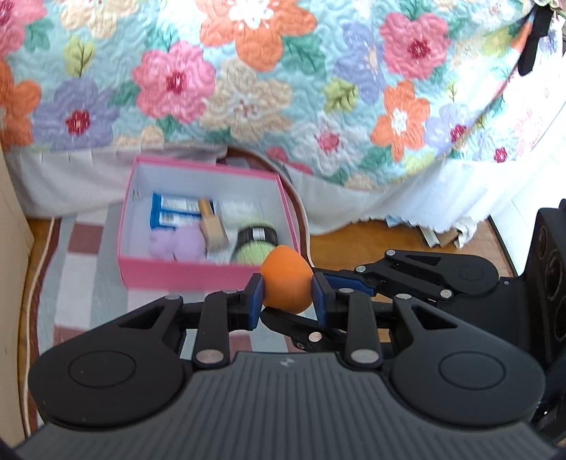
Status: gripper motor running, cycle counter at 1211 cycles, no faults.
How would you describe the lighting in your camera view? Bright, especially at the upper right
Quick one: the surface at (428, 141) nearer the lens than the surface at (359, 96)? No
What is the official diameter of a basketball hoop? A basketball hoop is 18 inches, or about 46 centimetres, in diameter.
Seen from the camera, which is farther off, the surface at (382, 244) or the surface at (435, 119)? surface at (382, 244)
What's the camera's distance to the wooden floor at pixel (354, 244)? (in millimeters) 687
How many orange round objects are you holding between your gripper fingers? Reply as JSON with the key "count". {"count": 1}
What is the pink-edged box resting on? It is resting on a checked rug on the floor.
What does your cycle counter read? My cycle counter reads 1211 cycles.
